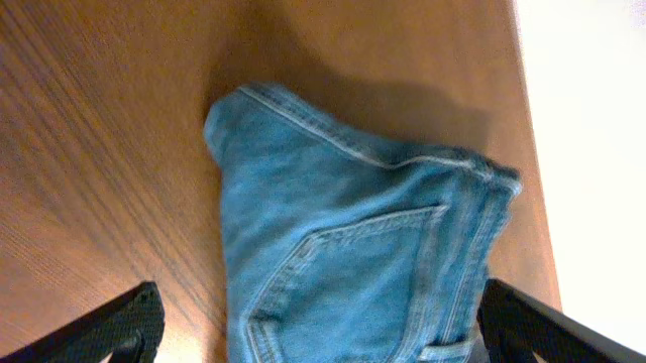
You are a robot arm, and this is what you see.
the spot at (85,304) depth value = 7.8 in
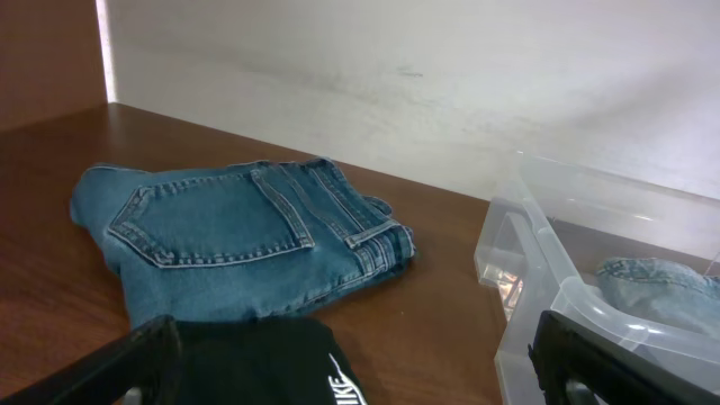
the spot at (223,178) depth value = 15.2 in
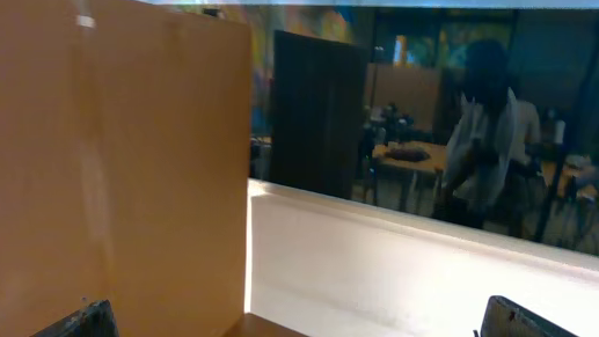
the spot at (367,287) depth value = 35.2 in
